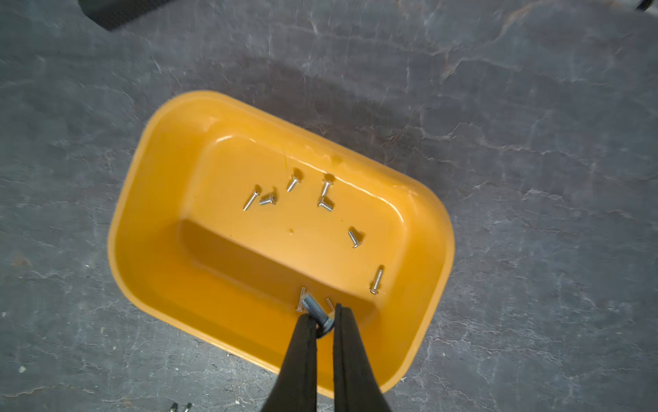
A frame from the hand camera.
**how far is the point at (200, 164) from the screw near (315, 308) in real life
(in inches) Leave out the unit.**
7.9

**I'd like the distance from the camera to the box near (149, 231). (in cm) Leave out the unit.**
20.5

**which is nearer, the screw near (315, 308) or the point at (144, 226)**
screw near (315, 308)

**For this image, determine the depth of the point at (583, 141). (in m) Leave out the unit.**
0.225

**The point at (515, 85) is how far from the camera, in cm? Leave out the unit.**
22.5

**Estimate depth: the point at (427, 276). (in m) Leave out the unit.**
0.181

